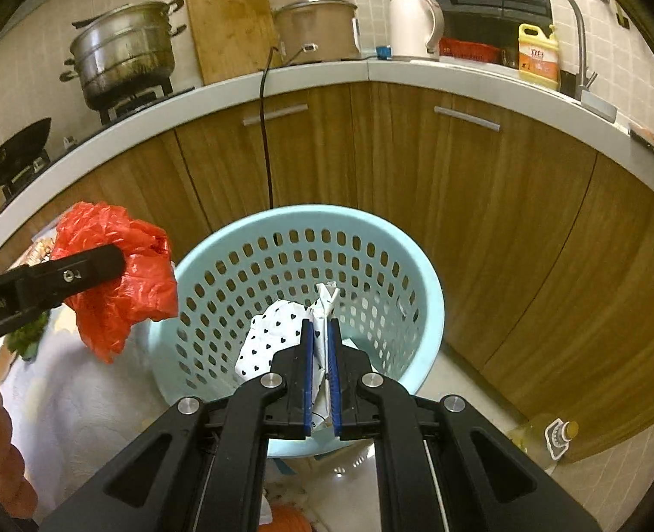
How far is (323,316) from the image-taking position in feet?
0.401

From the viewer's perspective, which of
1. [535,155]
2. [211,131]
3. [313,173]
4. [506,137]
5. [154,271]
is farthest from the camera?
[313,173]

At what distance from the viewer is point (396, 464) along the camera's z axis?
0.045 metres

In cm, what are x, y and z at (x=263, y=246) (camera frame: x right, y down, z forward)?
(-8.2, -2.5, 33.7)

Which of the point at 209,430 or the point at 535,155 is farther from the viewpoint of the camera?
the point at 535,155

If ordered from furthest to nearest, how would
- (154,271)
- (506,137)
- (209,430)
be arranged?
(506,137), (154,271), (209,430)

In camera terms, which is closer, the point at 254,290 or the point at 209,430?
the point at 209,430

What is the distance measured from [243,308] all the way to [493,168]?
1.571ft

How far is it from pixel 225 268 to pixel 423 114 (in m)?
0.478

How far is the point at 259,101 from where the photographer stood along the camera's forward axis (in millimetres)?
429

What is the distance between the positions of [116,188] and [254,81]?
12.75 inches

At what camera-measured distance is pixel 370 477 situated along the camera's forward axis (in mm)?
548

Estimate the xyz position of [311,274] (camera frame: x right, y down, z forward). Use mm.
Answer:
(-22, 12, 368)

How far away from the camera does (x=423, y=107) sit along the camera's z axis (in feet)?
1.465

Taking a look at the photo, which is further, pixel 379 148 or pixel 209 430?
pixel 379 148

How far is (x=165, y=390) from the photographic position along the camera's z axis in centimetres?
15.9

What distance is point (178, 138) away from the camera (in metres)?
0.385

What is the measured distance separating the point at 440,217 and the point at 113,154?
68.2cm

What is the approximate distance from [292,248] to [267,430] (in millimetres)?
290

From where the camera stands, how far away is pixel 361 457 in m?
0.594

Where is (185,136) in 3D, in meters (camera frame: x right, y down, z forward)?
(-0.256, -0.235, 0.391)

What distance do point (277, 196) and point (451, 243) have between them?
419 mm

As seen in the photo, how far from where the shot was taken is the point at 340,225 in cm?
30.7
